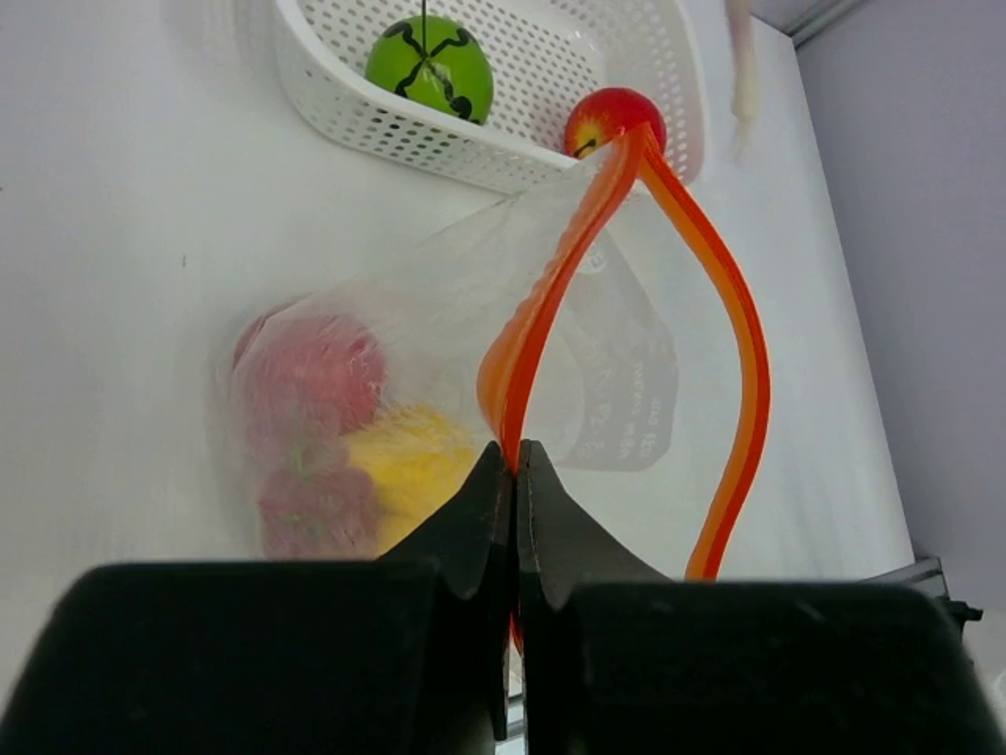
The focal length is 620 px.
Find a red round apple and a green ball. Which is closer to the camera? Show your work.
Red round apple: at (613, 110), depth ≈ 47.3 cm
Green ball: at (448, 79), depth ≈ 37.1 cm
Compare the depths: 37.1 < 47.3
Closer: green ball
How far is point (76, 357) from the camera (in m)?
0.302
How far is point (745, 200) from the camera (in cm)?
67.4
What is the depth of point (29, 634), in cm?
26.9
